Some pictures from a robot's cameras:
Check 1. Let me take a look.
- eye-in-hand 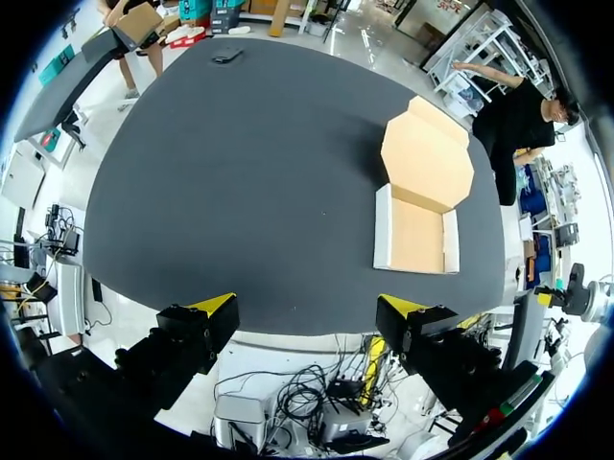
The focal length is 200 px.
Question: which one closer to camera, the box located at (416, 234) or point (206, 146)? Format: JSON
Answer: {"answer": "point (206, 146)"}

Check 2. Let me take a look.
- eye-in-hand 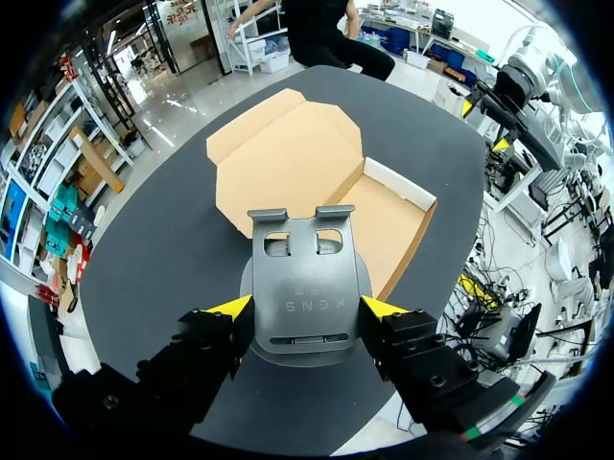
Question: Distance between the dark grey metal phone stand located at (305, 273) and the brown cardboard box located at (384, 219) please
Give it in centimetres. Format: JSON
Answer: {"answer_cm": 24.5}

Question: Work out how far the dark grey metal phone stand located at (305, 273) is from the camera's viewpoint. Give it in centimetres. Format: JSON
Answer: {"answer_cm": 9.8}

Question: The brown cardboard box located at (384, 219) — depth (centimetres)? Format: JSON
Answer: {"answer_cm": 30.8}

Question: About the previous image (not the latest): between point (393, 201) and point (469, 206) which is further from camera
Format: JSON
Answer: {"answer": "point (469, 206)"}

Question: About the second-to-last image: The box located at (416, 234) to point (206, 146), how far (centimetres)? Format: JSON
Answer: {"answer_cm": 41.8}

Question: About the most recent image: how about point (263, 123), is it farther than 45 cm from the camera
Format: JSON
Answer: {"answer": false}

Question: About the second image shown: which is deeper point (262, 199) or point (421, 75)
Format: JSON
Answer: {"answer": "point (421, 75)"}

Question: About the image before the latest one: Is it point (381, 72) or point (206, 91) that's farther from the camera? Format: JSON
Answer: {"answer": "point (381, 72)"}

